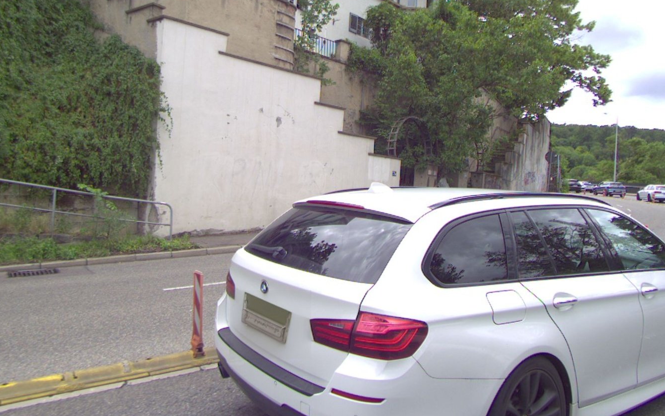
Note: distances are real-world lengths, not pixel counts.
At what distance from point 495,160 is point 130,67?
18291 mm

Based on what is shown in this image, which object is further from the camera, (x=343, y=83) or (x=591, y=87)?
(x=591, y=87)

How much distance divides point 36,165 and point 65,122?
1.16 metres

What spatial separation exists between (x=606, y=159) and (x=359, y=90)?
73.6m

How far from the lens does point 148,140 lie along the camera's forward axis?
11.4m

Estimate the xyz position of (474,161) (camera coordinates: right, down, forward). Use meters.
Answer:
(6.45, -2.09, 23.33)

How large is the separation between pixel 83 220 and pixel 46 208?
830mm

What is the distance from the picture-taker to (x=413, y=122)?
19886 millimetres

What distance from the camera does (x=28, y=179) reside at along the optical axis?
394 inches

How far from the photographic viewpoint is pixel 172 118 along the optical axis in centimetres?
1170

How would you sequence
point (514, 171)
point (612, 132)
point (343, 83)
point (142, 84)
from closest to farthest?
point (142, 84) → point (343, 83) → point (514, 171) → point (612, 132)

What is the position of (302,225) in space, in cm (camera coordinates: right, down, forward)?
(-13, 7, 205)

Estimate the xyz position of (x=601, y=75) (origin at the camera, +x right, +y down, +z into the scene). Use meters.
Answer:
(15.90, -7.64, 30.72)

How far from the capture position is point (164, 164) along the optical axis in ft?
38.1

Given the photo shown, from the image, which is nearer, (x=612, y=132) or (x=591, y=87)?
(x=591, y=87)

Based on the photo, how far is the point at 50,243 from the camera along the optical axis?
357 inches

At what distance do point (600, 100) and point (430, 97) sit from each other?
54.8 feet

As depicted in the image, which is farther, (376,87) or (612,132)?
(612,132)

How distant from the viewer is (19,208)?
1002 cm

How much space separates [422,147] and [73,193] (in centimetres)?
1297

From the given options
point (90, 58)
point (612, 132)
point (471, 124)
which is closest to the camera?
point (90, 58)

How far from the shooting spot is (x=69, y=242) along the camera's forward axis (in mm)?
9321

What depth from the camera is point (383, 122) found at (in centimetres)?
2083
